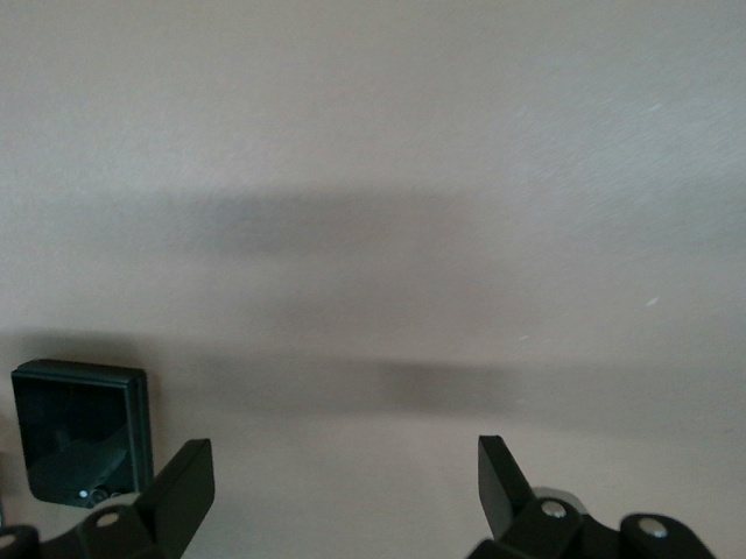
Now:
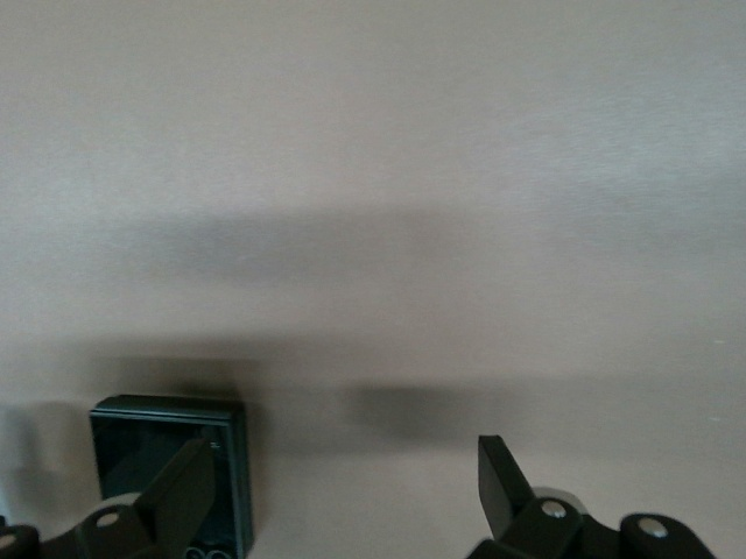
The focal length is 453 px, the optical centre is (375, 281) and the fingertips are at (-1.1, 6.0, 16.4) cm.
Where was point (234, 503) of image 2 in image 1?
[132, 455]
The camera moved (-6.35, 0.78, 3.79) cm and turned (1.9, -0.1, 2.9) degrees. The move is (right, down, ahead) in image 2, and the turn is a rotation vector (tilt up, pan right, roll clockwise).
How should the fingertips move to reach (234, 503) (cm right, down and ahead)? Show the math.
In image 1: (132, 455)
Lens distortion: small
Without the rotation = (132, 455) rotated by (-1.9, 0.1, -2.9) degrees = (139, 485)
Shift in x = 139 - 234 = -95 px
Pixels from centre = 139 - 375 = -236 px
Depth = (focal length * move right - pixels from centre * move ahead) / shift = (453 * (-6.35) - (-236) * 3.79) / (-95) = (-2876.55 - (-894.44)) / (-95) = -1982.11 / (-95) = 20.9 cm
Right of the camera ≈ -6.6 cm
Down from the camera ≈ 10.4 cm
From the fingertips = (right, down, depth) - fingertips = (-6.6, 10.4, 20.9) - (-1.1, 6.0, 16.4) = (-5.5, 4.4, 4.5) cm
Is that point where the fingertips would close? no
